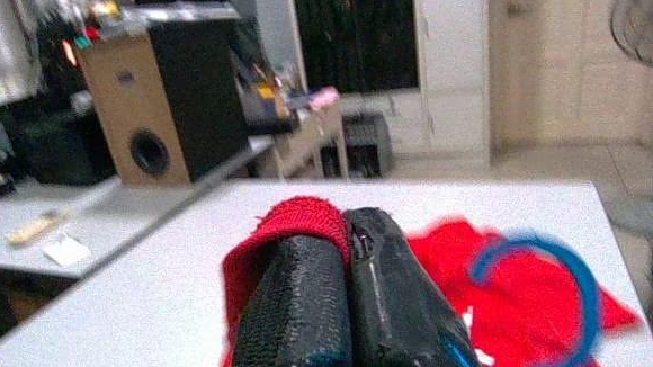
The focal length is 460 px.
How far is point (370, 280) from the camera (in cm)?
6.9
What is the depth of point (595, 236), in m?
0.584
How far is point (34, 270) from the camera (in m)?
0.785
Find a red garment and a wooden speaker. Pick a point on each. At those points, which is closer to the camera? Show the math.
Red garment: at (526, 309), depth ≈ 44.7 cm
Wooden speaker: at (161, 86), depth ≈ 93.3 cm
Compare the depths: 44.7 < 93.3
Closer: red garment
